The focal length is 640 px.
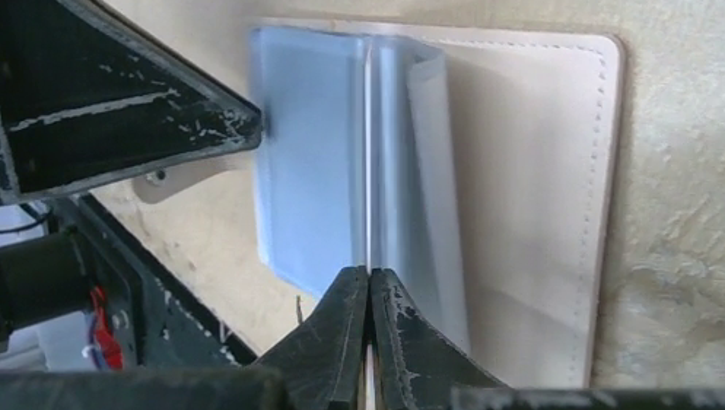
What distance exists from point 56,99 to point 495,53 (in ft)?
0.431

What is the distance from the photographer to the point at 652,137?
0.132 meters

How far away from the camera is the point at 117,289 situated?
1.454 ft

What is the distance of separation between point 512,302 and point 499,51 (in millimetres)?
68

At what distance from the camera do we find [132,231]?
0.432 meters

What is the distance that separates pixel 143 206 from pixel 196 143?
0.664 ft

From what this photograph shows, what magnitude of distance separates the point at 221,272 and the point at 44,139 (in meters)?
0.147

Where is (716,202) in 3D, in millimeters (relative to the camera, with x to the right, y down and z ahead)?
(71, -1, 125)

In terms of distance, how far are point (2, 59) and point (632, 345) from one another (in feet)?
0.610

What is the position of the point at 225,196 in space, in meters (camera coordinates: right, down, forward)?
(-0.065, -0.004, 0.303)

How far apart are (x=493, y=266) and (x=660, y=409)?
146mm

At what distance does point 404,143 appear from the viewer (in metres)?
0.177

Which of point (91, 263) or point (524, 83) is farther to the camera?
point (91, 263)

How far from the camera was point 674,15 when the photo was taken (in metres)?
0.122

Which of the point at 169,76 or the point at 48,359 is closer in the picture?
the point at 169,76

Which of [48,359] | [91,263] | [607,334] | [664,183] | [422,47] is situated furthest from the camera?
[48,359]

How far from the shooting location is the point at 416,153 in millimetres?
176

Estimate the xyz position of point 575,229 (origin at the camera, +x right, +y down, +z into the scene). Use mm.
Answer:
(52, 6, 152)

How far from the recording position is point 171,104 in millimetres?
208

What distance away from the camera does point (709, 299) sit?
131mm

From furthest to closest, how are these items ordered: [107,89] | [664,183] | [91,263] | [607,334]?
1. [91,263]
2. [107,89]
3. [607,334]
4. [664,183]

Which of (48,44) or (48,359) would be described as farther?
(48,359)

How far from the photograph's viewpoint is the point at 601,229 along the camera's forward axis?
0.147 metres
